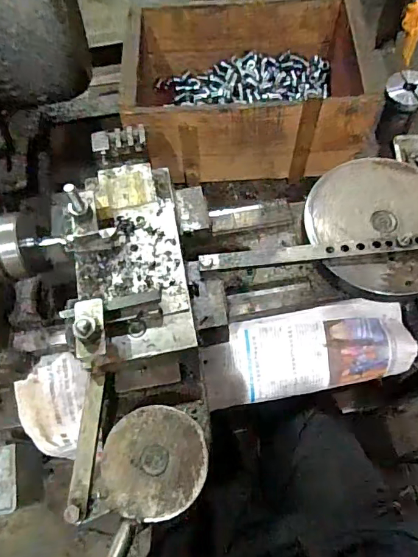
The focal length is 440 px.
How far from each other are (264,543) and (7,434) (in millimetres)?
378

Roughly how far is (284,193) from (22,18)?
1.452ft

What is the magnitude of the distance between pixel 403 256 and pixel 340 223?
82mm

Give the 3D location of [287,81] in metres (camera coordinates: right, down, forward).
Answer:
(0.131, -0.328, 0.756)

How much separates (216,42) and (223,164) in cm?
23.4

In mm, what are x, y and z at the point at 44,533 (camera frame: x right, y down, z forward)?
(-437, 680, 1143)

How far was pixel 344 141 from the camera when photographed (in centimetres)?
67.7

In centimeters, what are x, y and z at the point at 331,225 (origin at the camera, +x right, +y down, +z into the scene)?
(14.7, -6.3, 53.5)

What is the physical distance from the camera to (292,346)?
0.590m

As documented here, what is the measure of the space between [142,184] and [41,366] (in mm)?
280

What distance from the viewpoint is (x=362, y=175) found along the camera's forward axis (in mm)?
567

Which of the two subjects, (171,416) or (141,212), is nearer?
(171,416)

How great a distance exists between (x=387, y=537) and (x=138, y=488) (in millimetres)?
318

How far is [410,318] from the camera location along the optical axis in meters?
0.606

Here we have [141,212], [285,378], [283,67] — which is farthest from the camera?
[283,67]

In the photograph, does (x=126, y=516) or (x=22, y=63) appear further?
(x=22, y=63)

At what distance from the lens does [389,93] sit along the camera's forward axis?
2.357 feet

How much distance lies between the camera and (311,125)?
0.641 metres

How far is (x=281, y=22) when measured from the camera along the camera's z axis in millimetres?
753

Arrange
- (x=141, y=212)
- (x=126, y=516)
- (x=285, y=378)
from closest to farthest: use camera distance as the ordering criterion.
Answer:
(x=126, y=516)
(x=141, y=212)
(x=285, y=378)

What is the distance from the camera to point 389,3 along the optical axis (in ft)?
2.777

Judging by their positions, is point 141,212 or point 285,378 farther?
point 285,378

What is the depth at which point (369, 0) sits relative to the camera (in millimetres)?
847
